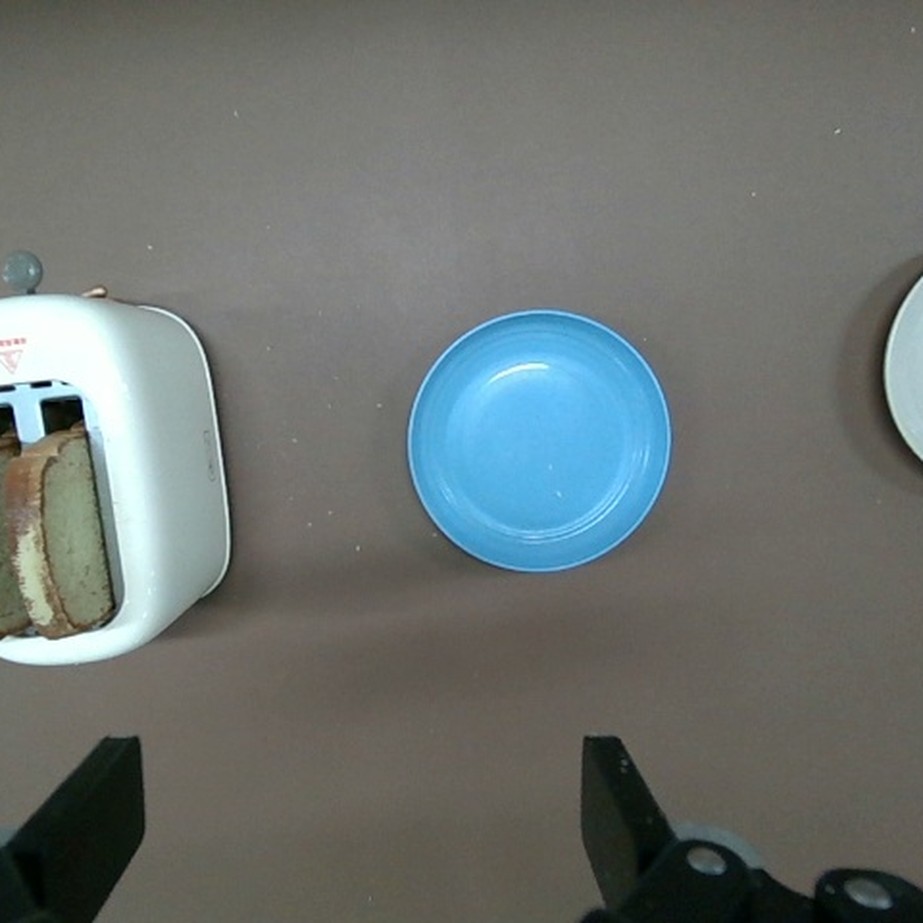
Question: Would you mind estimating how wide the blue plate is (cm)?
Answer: 19.8

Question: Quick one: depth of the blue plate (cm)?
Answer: 57.8

